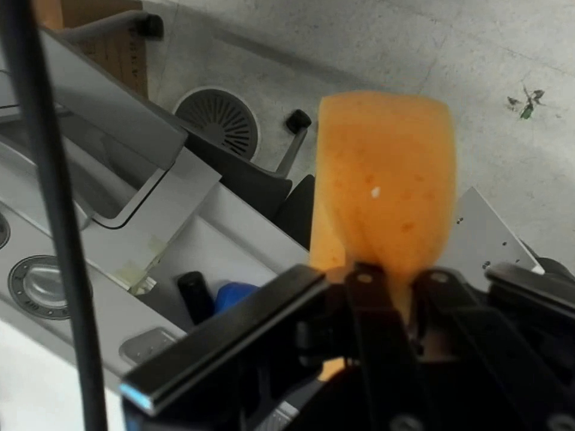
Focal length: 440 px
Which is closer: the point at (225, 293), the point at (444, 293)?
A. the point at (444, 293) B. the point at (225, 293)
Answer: A
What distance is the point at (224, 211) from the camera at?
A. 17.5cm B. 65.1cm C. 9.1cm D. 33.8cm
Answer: B
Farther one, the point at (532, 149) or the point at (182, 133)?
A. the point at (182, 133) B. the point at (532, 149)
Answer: B
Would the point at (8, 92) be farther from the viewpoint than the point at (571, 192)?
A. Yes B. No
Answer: B
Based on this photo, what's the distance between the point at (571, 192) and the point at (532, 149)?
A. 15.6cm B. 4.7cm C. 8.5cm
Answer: A
